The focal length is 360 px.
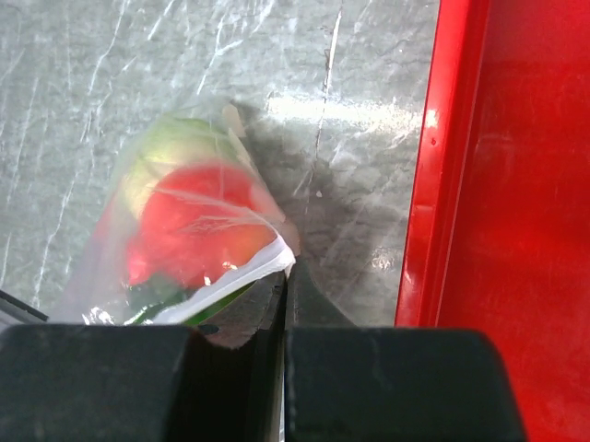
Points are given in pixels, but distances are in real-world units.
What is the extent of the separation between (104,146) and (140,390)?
1.416 feet

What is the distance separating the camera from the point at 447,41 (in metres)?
0.174

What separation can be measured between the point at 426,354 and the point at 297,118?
0.919 feet

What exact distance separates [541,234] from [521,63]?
0.356 ft

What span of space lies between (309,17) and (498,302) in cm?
25.2

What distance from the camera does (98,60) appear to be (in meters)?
0.383

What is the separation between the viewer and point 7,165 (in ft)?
1.588

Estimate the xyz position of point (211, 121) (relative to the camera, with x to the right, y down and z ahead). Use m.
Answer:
(-0.080, -0.087, 0.319)

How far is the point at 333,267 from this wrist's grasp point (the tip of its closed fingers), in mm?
157

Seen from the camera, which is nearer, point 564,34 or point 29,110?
point 564,34

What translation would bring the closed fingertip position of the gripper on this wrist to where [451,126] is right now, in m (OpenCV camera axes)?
(0.081, -0.066, 0.034)

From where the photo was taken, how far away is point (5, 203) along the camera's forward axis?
50.2 centimetres

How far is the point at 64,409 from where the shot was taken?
0.030 metres

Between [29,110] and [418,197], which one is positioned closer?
[418,197]

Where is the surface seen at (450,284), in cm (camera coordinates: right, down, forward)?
(10.6, 4.6, 25.9)

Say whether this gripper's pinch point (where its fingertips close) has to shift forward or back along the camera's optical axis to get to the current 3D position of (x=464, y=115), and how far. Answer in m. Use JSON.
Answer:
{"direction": "forward", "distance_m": 0.062}

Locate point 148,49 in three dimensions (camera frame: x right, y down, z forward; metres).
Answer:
(-0.150, -0.166, 0.351)

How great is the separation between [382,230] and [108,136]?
313mm

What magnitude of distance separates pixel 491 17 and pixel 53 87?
17.94 inches

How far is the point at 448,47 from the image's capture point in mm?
174

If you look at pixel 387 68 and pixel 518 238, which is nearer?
pixel 518 238

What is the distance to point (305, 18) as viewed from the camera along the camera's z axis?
11.01 inches

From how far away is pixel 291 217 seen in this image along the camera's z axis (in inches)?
12.27

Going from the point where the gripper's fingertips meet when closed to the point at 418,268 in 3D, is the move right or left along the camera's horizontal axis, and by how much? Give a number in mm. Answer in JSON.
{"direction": "right", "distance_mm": 68}

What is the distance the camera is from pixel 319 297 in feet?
0.317

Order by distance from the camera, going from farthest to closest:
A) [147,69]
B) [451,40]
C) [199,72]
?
[147,69] > [199,72] > [451,40]

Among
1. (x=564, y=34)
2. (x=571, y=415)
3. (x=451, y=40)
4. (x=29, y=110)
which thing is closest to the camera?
(x=451, y=40)
